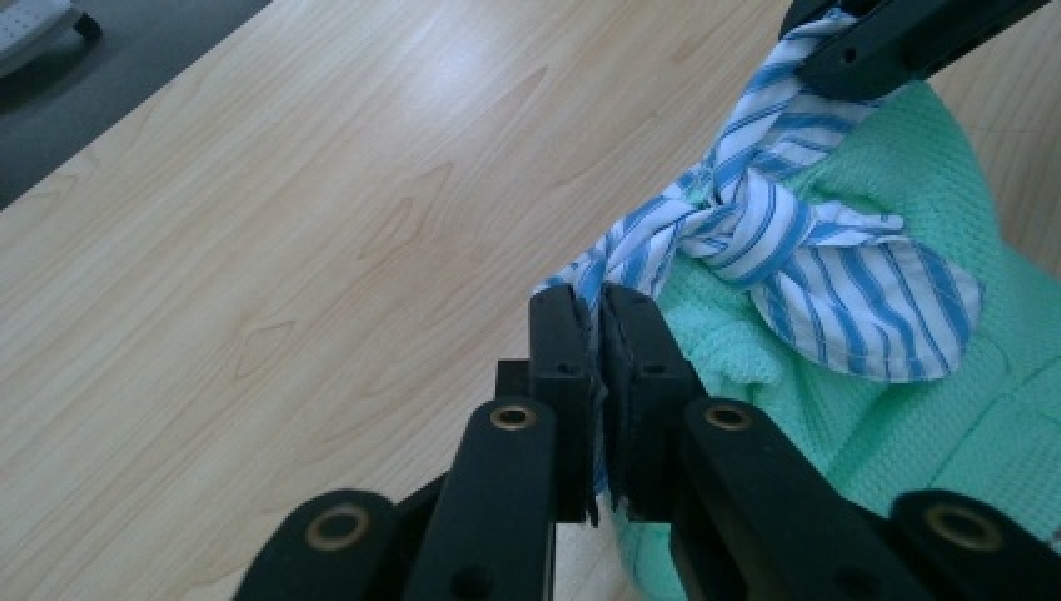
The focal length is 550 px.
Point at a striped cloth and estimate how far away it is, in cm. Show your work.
Pixel: (864, 299)
Opposite edges: (703, 161), (925, 379)
Size in pixels = √((925 - 703)² + (379 - 161)²) = 311 px
Actual size ≈ 7.0 cm
Distance = focal length · actual size / size in pixels = 550 · 7.0 / 311 = 12.4 cm
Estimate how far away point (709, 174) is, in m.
0.11
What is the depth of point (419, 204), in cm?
24.3
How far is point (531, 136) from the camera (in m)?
0.25
